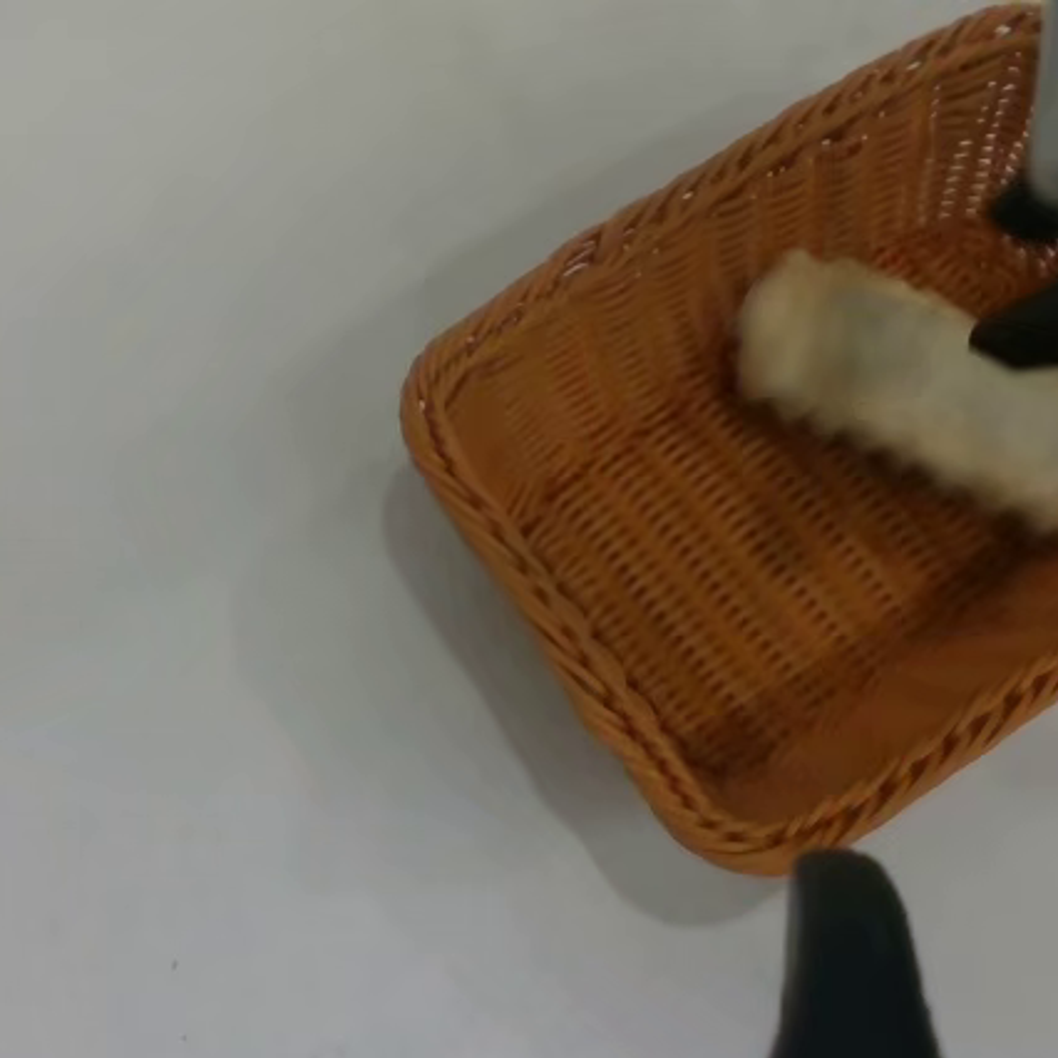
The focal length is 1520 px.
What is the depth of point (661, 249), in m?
0.480
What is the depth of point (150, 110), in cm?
58.8
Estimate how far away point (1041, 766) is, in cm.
51.0
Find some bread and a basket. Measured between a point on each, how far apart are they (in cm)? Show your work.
Bread: at (930, 393), depth ≈ 51.1 cm
Basket: at (535, 597), depth ≈ 43.0 cm
Difference across the image ≈ 14.6 cm
Depth difference = 51.1 - 43.0 = 8.1 cm
Straight-line distance = sqrt(difference across the image^2 + depth difference^2) = sqrt(14.6^2 + 8.1^2) = 16.7 cm
